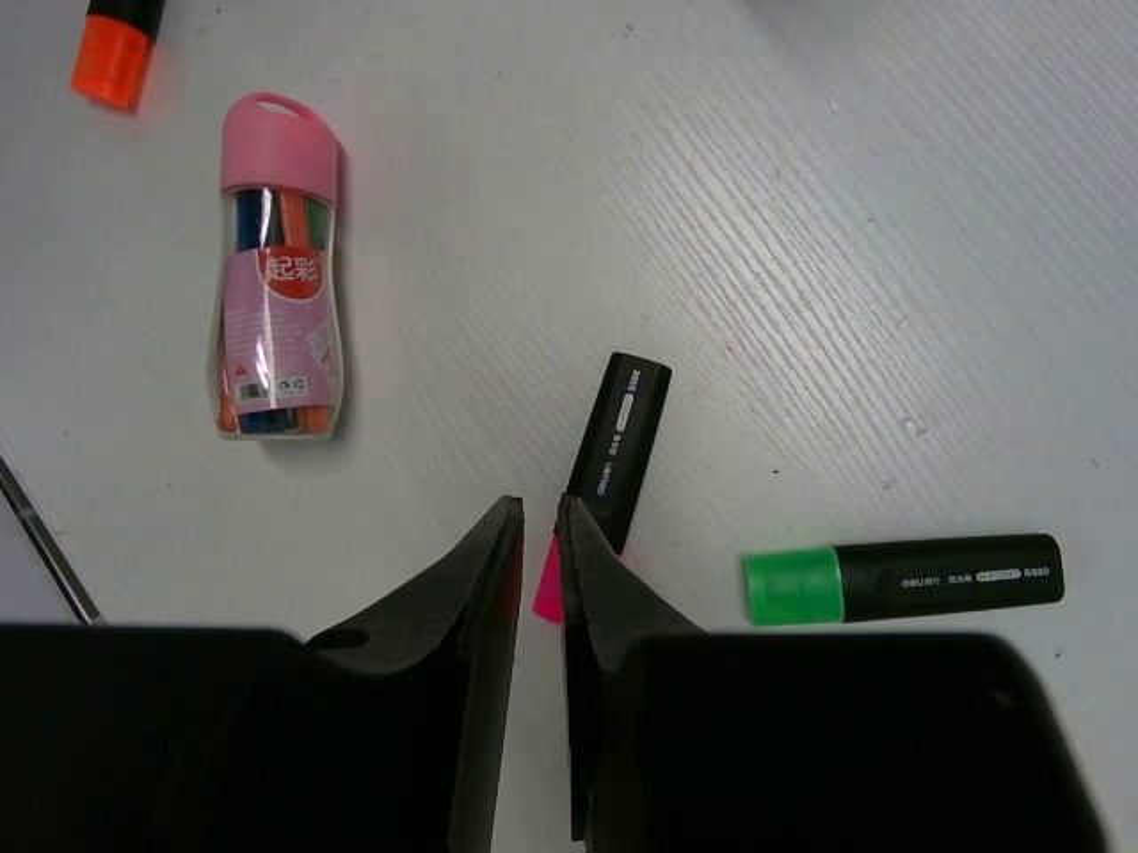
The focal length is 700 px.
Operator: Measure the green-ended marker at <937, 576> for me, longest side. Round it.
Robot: about 10 centimeters
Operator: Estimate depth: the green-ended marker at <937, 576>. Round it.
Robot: about 24 centimeters
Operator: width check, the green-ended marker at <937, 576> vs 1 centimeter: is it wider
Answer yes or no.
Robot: yes
